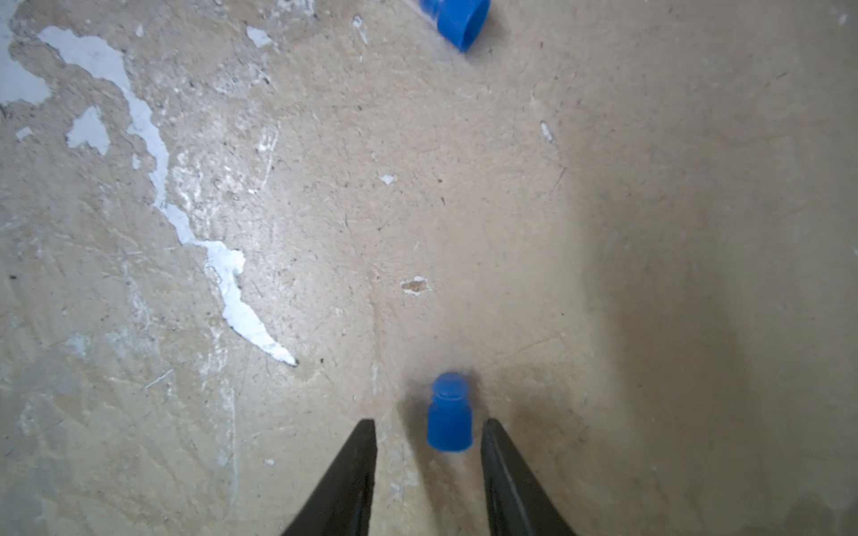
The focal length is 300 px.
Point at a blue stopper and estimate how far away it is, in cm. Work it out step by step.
Pixel: (451, 417)
Edges: (428, 412), (471, 412)
Apparent span = 471 - 428 = 43 px
Physical span ≈ 1.5 cm
Depth = focal length × physical span / apparent span = 300 × 1.5 / 43 = 10.5 cm
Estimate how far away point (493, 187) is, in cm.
11.0
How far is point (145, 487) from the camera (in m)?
0.116
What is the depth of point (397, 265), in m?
0.111
